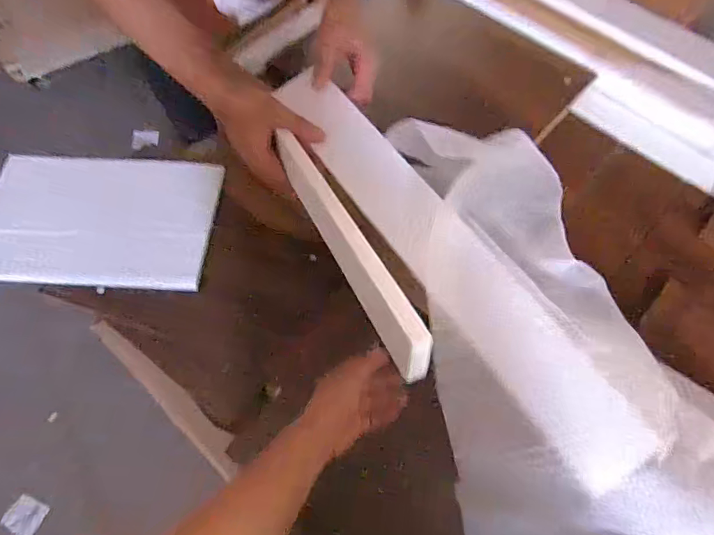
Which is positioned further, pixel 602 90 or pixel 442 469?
pixel 602 90

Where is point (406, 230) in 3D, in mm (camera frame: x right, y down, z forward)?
(53, -38, 495)

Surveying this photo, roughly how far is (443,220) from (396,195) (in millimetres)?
67

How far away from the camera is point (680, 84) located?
76.5 cm

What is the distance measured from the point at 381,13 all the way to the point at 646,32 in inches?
22.02

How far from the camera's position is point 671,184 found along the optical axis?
27.42 inches

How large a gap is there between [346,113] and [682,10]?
141.4 cm

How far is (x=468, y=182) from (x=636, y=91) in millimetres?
515

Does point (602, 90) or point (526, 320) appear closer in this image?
point (526, 320)

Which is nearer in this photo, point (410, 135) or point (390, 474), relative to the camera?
point (390, 474)

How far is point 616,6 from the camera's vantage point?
0.993 meters

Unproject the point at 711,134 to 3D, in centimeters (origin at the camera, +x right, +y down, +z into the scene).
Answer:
(54.5, -20.3, 70.3)

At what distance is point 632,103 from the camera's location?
0.758 meters

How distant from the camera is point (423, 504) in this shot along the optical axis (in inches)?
13.44

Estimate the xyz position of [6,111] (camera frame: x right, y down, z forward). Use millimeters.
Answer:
(-322, -144, 452)

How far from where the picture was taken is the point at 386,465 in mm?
350

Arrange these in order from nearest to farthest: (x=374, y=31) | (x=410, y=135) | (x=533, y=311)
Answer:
(x=533, y=311) < (x=410, y=135) < (x=374, y=31)

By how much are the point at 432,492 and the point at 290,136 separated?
1.221 feet

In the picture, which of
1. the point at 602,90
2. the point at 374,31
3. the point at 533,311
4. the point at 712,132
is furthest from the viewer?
the point at 374,31

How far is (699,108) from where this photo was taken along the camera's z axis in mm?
721

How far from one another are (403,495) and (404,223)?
0.861 ft

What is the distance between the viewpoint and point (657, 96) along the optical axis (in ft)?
2.459

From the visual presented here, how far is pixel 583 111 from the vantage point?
771mm
